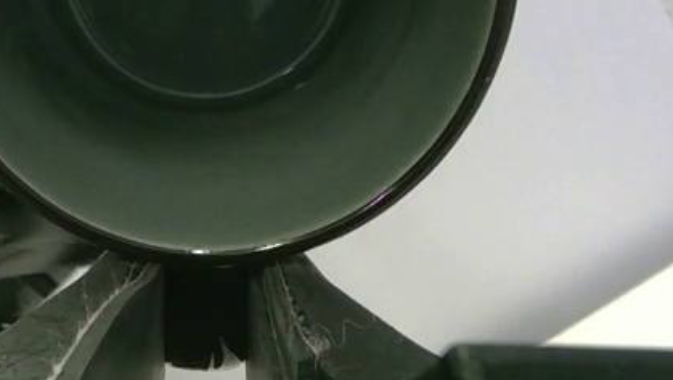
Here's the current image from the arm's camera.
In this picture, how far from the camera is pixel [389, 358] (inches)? ~3.1 in.
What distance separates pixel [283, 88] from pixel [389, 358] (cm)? ~7.3 cm.
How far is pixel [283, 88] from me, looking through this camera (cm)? ~13.9 cm.
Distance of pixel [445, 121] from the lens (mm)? ~109 mm.
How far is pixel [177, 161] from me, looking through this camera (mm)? ~126 mm.
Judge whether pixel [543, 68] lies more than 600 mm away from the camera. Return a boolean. True
